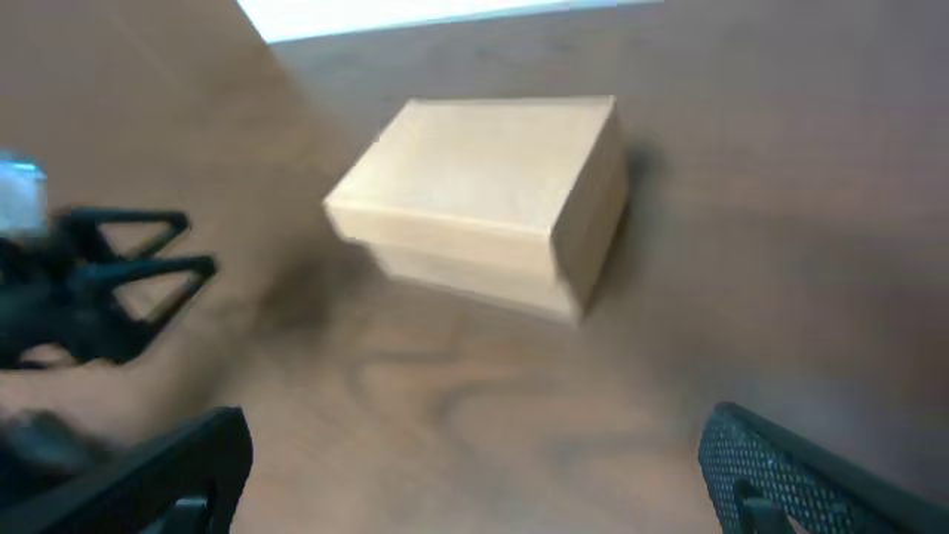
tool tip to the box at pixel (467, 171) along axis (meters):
0.27
